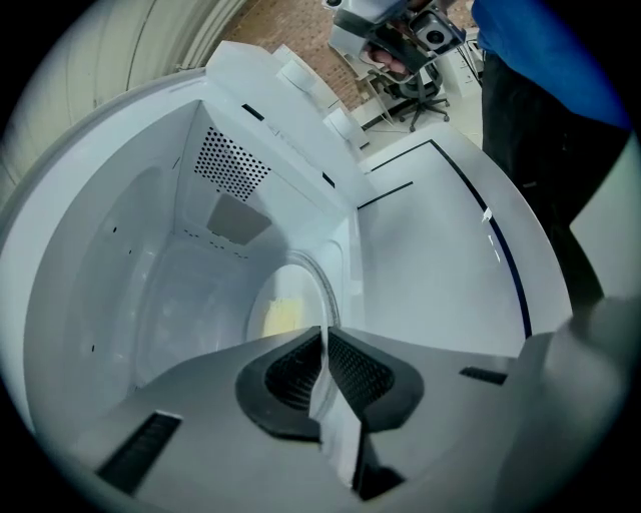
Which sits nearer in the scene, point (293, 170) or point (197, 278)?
point (293, 170)

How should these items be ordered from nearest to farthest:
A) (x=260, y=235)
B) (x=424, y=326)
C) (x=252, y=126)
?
(x=252, y=126)
(x=424, y=326)
(x=260, y=235)

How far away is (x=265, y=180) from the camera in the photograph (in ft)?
0.425

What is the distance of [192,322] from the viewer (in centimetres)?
20.3

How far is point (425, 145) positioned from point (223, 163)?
28.5 centimetres

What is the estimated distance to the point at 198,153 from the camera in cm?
9.8

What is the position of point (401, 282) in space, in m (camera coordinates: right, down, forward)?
(0.084, 0.029, 0.147)

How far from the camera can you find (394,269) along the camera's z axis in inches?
6.20

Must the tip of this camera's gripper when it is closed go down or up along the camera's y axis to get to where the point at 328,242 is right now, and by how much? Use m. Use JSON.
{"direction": "up", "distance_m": 0.067}

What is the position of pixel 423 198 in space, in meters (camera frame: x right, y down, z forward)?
(0.129, -0.070, 0.163)

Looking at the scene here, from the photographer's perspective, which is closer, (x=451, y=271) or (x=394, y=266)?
(x=451, y=271)

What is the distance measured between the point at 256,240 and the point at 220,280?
126 millimetres

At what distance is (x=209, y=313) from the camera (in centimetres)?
23.1

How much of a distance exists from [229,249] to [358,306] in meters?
0.251

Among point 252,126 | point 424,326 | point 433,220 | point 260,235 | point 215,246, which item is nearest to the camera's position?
point 252,126

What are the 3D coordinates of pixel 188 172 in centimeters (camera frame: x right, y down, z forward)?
(-13.4, -8.3, 11.3)

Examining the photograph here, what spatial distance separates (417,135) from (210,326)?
20.06 inches

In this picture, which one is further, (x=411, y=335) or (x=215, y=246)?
(x=215, y=246)

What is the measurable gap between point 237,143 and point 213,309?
0.892ft

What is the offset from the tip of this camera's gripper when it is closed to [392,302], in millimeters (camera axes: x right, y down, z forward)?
(66, -4, 35)

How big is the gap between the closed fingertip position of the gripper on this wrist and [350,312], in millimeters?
24

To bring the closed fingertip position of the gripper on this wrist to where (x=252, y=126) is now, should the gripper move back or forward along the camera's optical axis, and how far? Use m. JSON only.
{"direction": "back", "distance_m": 0.020}

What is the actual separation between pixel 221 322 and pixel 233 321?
0.023 meters

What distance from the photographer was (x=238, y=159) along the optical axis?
0.356ft

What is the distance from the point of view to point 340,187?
0.173m

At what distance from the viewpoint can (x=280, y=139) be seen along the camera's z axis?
0.370 ft

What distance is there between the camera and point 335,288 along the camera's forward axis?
142 millimetres
